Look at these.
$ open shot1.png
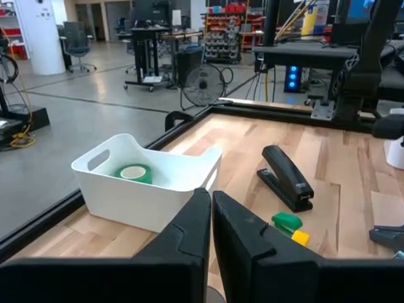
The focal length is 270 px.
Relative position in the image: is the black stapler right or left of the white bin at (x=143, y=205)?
right
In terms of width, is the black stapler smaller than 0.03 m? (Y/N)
N
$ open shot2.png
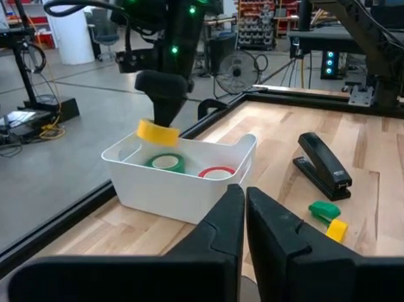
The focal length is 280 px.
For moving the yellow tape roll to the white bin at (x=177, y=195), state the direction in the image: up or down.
down
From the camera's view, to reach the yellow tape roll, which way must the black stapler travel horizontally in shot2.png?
left
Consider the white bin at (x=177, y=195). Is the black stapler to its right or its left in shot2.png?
right
